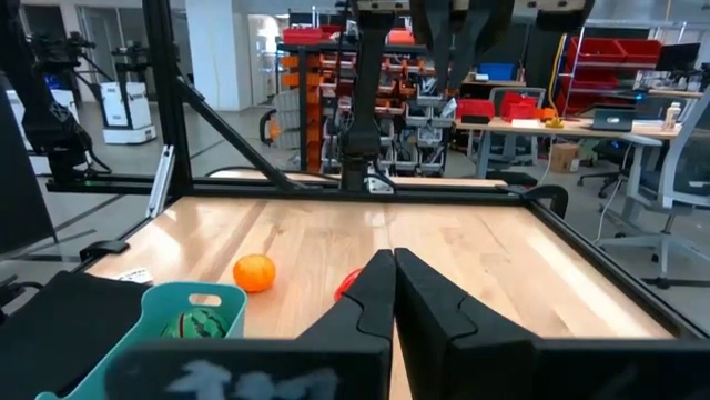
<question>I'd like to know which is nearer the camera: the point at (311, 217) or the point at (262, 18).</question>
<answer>point at (311, 217)</answer>
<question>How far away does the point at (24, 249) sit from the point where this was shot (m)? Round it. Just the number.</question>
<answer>2.1</answer>
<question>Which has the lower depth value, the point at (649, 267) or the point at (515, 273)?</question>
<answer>point at (515, 273)</answer>
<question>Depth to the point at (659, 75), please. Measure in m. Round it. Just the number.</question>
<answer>3.6</answer>
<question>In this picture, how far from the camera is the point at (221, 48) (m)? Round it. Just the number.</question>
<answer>4.7</answer>
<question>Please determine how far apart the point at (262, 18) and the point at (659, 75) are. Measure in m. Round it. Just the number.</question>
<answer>4.7</answer>
